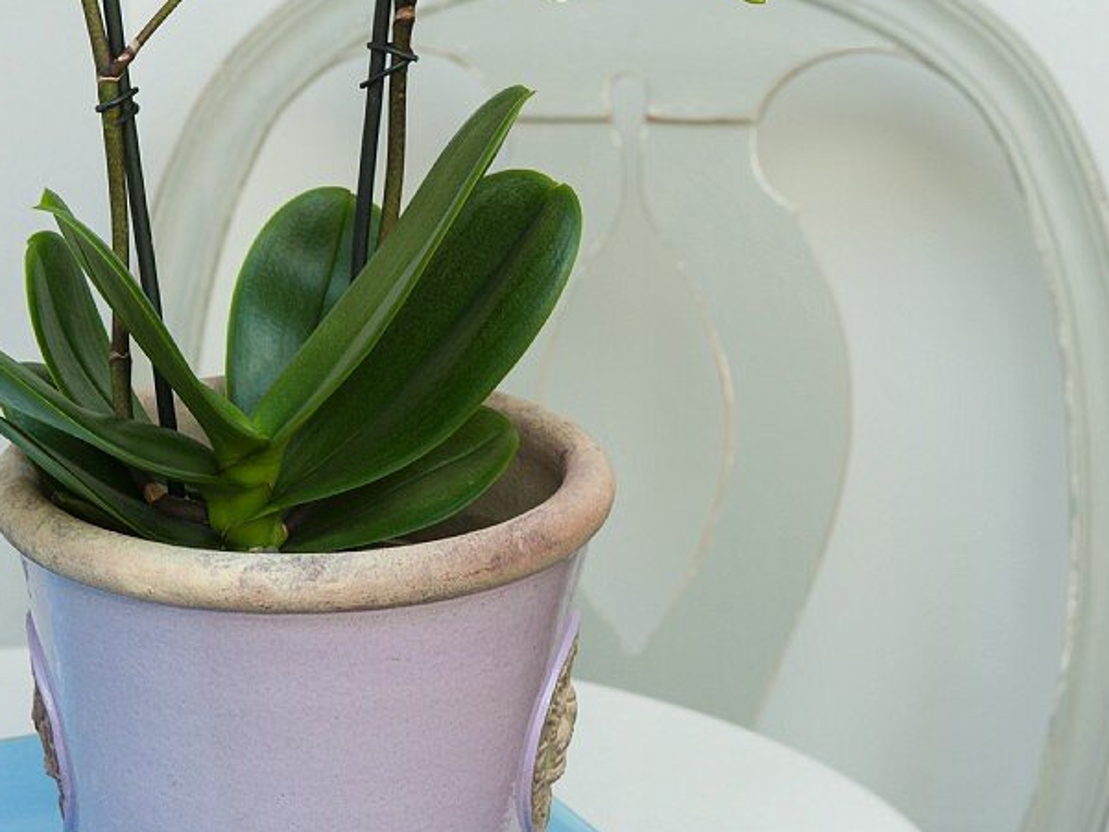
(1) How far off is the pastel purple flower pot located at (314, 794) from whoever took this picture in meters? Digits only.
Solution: 0.944
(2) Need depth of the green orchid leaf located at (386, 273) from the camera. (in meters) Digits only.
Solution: 0.963
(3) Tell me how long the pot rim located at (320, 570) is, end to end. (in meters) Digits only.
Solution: 0.165
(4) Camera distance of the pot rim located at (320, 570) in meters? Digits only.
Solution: 0.921
